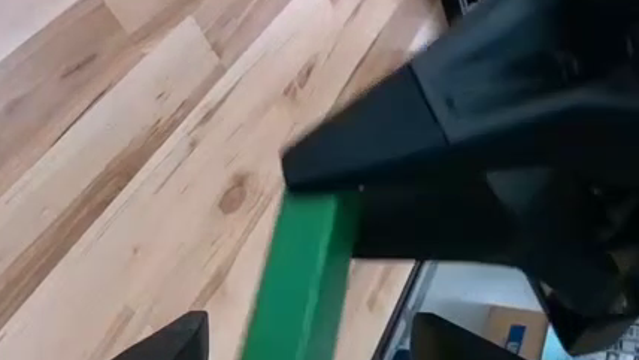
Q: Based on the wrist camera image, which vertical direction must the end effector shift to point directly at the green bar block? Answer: Shift up.
